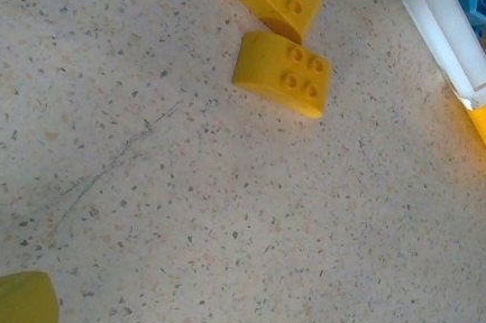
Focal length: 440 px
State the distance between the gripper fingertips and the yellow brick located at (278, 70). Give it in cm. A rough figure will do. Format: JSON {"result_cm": 17}
